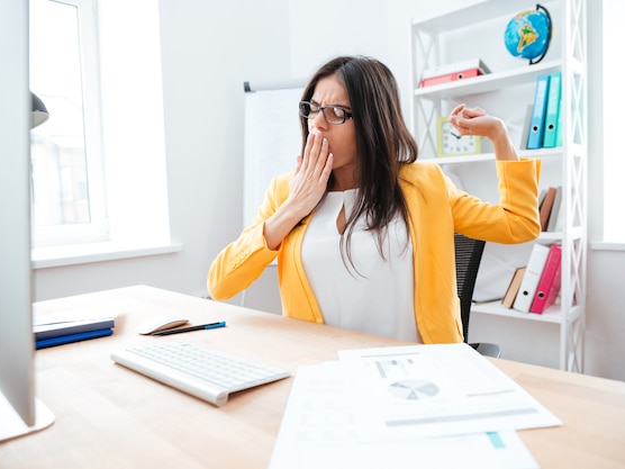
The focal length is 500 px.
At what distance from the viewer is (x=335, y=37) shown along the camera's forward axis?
2.85 meters

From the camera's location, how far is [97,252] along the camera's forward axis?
7.36 feet

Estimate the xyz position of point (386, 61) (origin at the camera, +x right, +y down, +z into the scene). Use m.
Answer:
(0.39, -0.92, 2.66)

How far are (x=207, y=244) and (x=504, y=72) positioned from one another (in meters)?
1.64

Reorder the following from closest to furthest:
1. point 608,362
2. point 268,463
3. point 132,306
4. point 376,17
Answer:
point 268,463 < point 132,306 < point 608,362 < point 376,17

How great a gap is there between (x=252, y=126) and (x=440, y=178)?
5.16 feet

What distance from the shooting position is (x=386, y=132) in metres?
1.30

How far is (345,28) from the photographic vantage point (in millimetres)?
2803

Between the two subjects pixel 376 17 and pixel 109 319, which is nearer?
pixel 109 319

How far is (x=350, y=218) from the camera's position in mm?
1272

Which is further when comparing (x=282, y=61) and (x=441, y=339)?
(x=282, y=61)

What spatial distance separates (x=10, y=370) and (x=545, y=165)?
2.21 metres

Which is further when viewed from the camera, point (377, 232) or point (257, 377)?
point (377, 232)

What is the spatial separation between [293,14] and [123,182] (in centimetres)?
142

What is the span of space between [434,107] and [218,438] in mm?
2161

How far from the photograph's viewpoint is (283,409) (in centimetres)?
65

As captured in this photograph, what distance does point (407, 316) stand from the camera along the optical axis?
1.21 m

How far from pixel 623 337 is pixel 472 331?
0.65 m

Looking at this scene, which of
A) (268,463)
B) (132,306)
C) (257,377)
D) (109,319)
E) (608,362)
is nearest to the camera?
(268,463)

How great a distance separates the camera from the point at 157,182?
8.27 ft

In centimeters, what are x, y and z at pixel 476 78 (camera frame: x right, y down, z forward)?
(69, -65, 209)

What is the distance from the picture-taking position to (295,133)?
2.65m

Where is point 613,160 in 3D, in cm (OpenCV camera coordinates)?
(131, -32, 215)
